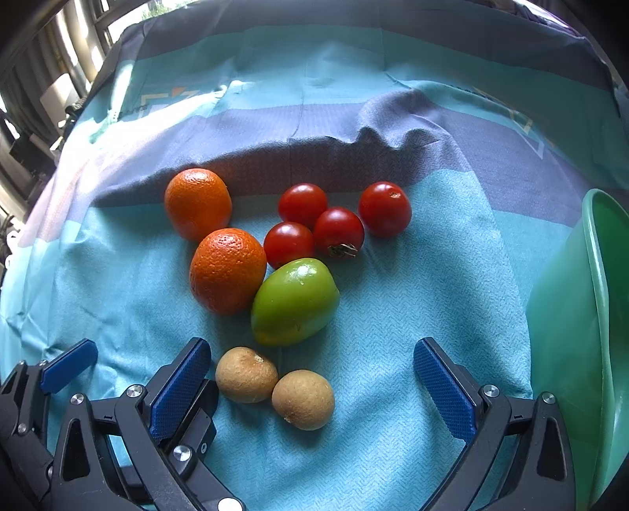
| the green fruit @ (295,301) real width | 0.040 m |
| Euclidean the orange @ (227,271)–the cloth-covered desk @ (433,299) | 0.101 m |
